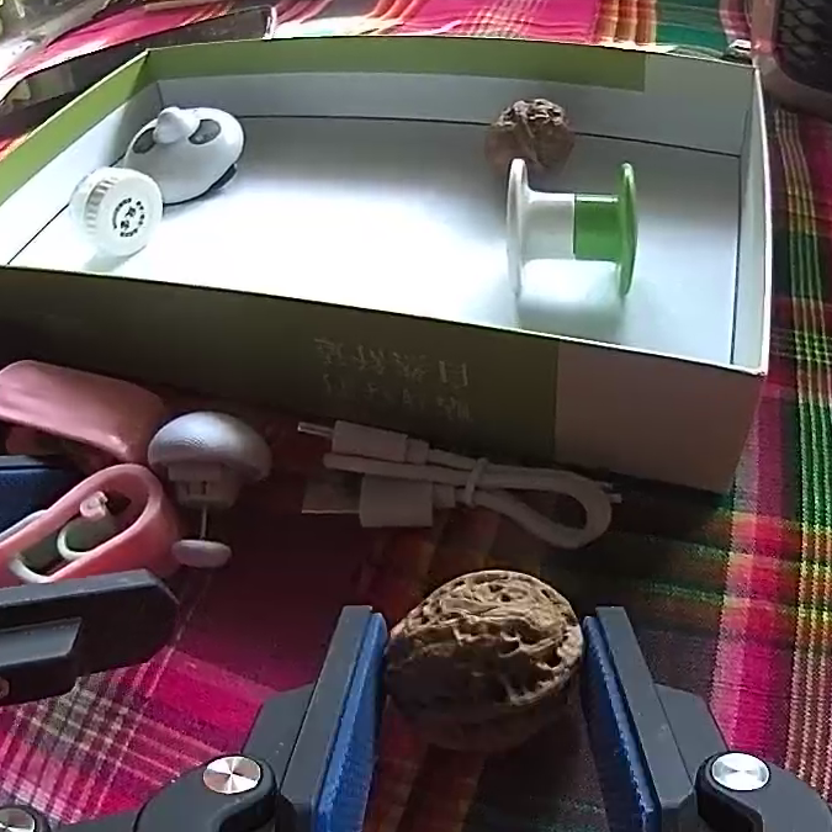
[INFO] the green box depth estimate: 14.9 cm
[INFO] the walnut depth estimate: 10.6 cm
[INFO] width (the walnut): 3.0 cm
